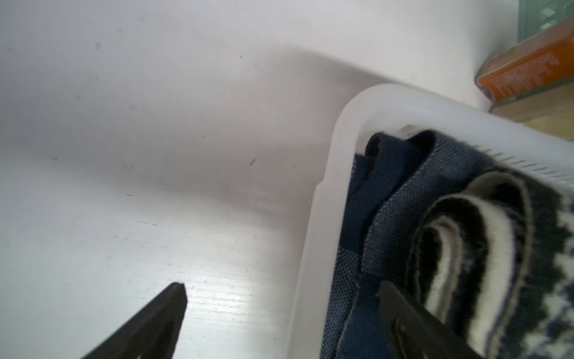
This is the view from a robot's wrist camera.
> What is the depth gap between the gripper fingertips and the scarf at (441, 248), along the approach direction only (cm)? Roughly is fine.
About 2 cm, forward only.
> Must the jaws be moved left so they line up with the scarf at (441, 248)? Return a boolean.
false
